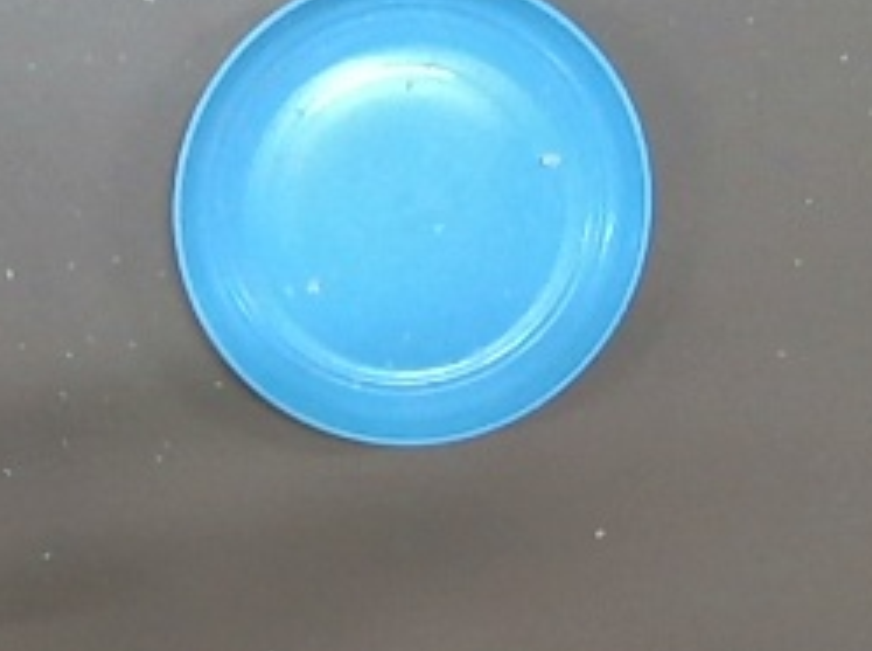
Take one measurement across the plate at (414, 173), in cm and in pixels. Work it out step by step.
Real size ≈ 19.6 cm
Edge pixels: (176, 204), (649, 204)
Size in pixels = 649 - 176 = 473 px
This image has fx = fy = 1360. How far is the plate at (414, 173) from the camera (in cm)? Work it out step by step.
Distance = focal length × real size / size in pixels = 1360 × 19.6 / 473 = 56.4 cm
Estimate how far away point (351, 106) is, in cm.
56.7
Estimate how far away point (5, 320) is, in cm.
58.3
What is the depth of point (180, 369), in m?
0.592
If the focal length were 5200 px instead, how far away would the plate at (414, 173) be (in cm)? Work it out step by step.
Distance = focal length × real size / size in pixels = 5200 × 19.6 / 473 = 215.5 cm
